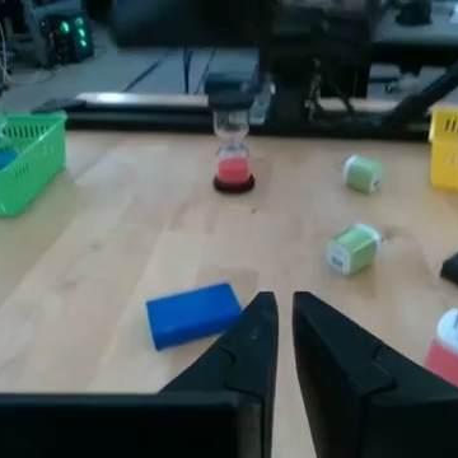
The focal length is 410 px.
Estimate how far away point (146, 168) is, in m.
0.49
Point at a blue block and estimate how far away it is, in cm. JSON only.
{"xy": [195, 313], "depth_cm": 27.8}
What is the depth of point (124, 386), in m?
0.25
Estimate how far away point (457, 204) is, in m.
0.42
